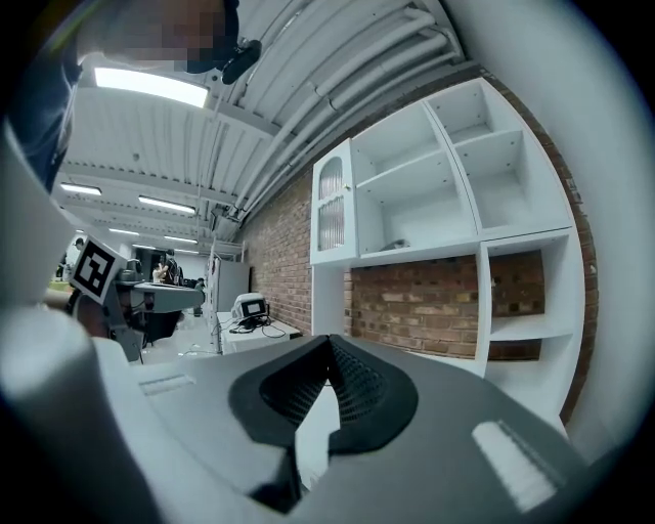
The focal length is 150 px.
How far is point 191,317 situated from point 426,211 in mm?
5557

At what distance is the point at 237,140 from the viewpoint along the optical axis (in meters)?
1.486

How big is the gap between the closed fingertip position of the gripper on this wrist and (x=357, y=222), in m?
0.552

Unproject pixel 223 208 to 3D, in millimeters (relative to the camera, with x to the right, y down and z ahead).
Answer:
(-2466, -1161, 3033)

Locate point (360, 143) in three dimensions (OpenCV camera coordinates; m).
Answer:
(0.158, -0.610, 0.699)

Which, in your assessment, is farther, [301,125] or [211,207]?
[211,207]

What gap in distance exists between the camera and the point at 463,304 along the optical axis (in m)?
0.528

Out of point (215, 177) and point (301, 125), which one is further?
point (215, 177)

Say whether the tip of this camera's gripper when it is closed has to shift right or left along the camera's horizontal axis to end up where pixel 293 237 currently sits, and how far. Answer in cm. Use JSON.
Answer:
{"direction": "left", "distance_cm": 38.5}

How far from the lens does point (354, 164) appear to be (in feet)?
2.173

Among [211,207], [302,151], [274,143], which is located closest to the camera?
[274,143]

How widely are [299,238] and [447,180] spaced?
4.142ft

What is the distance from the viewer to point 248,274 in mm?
2370

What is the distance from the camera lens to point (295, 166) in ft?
5.730

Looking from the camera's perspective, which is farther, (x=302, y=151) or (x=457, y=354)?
(x=302, y=151)

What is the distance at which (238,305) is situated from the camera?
1.281 meters

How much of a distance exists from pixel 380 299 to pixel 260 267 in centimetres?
190.9

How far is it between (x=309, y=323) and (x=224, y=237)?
4297 mm

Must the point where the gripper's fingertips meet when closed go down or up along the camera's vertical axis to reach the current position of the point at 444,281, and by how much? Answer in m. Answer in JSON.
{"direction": "down", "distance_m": 0.051}

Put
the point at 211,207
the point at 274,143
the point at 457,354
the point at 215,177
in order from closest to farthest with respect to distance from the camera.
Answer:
the point at 457,354 → the point at 274,143 → the point at 215,177 → the point at 211,207

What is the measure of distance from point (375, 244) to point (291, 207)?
1.311m

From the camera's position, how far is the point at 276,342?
1123 millimetres

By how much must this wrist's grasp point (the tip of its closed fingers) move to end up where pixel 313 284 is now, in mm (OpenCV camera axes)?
(-81, 76, 667)

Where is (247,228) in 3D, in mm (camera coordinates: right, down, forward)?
(-1806, -648, 3054)

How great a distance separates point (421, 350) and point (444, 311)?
22.4 cm

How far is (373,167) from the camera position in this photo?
80.5cm

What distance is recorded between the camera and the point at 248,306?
4.345 ft
